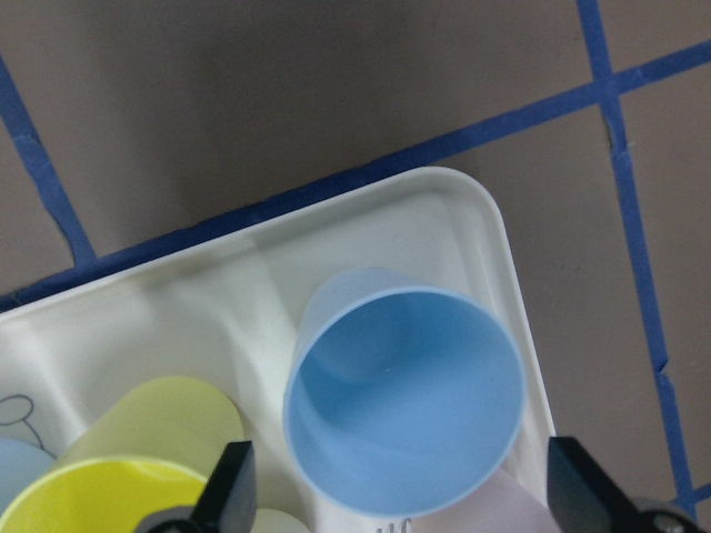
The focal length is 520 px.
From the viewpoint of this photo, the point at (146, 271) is 0.214 m away.
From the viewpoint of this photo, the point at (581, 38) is 0.230 m away.
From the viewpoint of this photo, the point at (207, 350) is 0.226 m away.
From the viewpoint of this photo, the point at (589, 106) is 0.237 m away.
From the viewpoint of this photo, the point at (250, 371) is 0.232 m away.
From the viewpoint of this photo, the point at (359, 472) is 0.184 m away.
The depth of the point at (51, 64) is 0.195 m.
